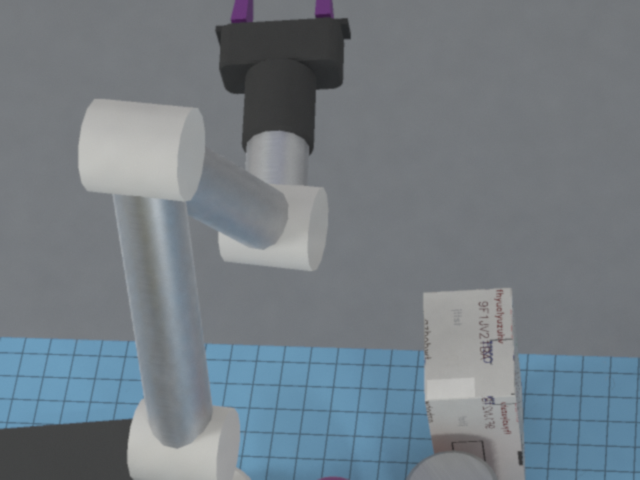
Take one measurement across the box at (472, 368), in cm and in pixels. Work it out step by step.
Real size ~ 12.9 cm
Edges: (469, 290), (476, 455)
Size in pixels = sqrt((476 - 469)**2 + (455 - 290)**2) = 165 px
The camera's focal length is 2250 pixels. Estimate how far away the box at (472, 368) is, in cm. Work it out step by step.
Distance from the camera = focal length * real size / size in pixels = 2250 * 12.9 / 165 = 175.9 cm
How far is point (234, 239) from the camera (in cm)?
166.9
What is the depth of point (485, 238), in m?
2.88
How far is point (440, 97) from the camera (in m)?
3.02
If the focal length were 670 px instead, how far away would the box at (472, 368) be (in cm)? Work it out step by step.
Distance from the camera = focal length * real size / size in pixels = 670 * 12.9 / 165 = 52.4 cm
